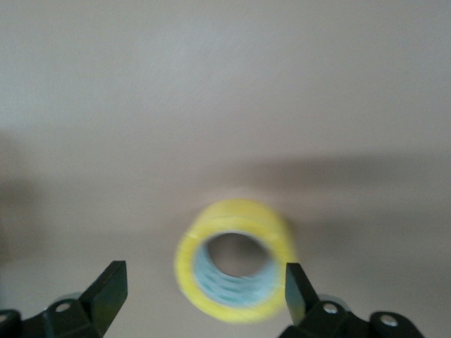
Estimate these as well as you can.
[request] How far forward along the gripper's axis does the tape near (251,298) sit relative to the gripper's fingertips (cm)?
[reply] Depth-wise, along the approach, the tape near (251,298) lies in front of the fingers by 6.9 centimeters.
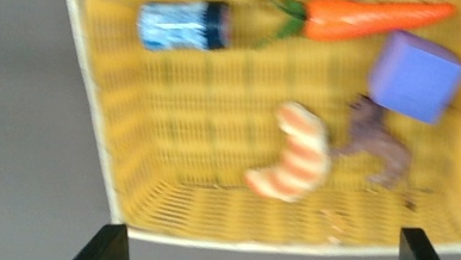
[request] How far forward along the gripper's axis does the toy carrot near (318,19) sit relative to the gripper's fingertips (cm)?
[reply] Depth-wise, along the approach, the toy carrot near (318,19) lies in front of the fingers by 27.3 centimeters.
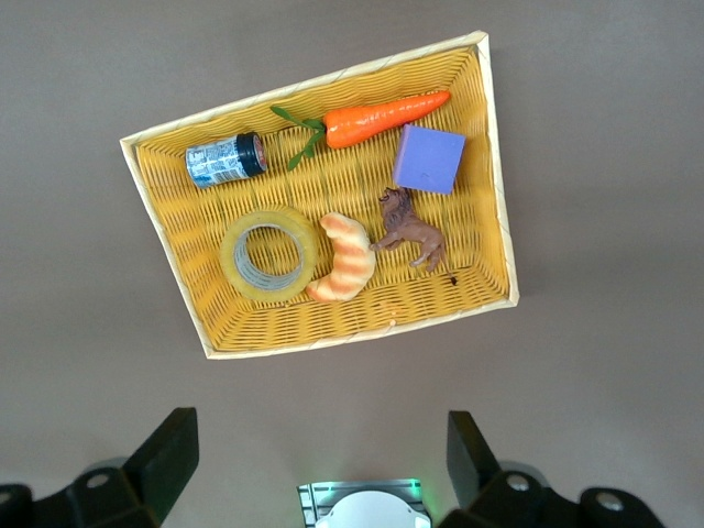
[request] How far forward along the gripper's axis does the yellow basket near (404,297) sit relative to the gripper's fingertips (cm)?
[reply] Depth-wise, along the approach, the yellow basket near (404,297) lies in front of the fingers by 36.5 centimeters.
